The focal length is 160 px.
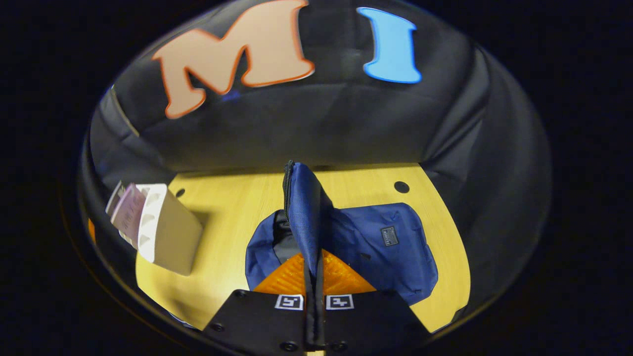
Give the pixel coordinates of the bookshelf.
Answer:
(165, 230)

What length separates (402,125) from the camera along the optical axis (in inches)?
15.09

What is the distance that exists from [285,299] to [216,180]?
0.571m

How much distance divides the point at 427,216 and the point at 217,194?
668 mm

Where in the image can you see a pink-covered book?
[126, 207]

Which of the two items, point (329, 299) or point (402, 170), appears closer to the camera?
point (329, 299)

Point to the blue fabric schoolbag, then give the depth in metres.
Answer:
(385,247), 0.286 metres

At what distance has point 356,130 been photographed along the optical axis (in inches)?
15.68

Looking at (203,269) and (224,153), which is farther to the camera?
(224,153)

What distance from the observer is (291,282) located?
8.6cm

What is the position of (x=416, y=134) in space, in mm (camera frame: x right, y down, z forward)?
(312, -171, 408)

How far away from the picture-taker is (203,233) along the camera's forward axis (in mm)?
354

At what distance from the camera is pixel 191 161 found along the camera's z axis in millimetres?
408

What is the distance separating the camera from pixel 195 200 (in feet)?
1.434

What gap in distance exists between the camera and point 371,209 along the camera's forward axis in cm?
36.5

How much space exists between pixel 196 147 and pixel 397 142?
2.002 feet

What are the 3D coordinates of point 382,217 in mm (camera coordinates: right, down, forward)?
(153, 93, 343)

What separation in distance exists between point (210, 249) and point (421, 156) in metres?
0.767

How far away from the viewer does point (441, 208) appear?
1.285 ft

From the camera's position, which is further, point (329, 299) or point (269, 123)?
point (269, 123)
